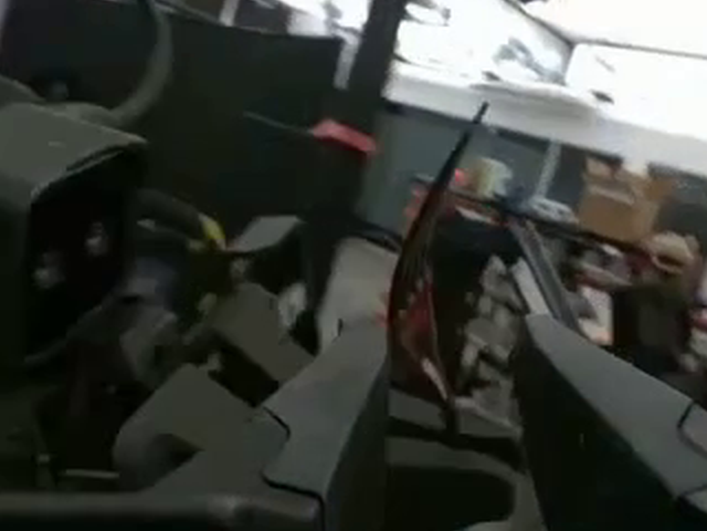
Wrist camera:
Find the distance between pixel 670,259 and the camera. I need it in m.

about 3.288 metres

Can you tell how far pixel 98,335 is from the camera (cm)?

about 18.0 centimetres

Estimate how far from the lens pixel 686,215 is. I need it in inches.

about 131.5 inches

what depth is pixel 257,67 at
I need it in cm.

about 318.7 centimetres

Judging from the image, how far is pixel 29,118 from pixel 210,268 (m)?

about 0.072 metres

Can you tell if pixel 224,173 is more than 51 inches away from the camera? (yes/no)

yes

